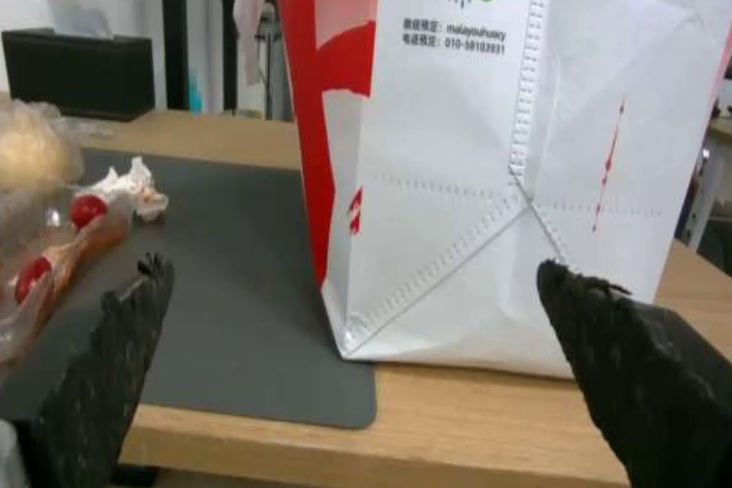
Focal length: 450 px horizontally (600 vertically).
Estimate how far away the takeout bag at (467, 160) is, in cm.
27.8
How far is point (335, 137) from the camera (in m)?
0.285
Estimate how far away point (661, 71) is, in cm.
24.6
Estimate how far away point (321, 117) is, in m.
0.291
